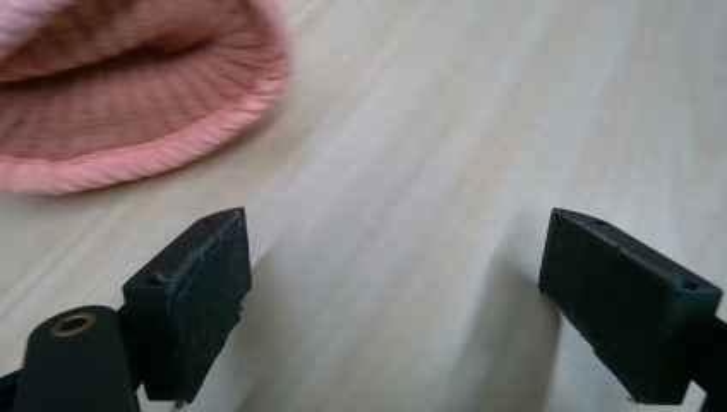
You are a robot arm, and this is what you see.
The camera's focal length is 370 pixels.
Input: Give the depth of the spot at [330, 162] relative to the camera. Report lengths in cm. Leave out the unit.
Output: 12.2
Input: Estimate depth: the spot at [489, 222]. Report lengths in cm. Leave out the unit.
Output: 11.2
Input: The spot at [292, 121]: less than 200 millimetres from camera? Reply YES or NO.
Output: YES.
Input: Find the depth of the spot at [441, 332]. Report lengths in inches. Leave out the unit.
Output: 3.8
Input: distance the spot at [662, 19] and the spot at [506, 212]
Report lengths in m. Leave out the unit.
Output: 0.125
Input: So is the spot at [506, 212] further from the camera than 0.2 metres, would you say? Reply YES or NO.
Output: NO.
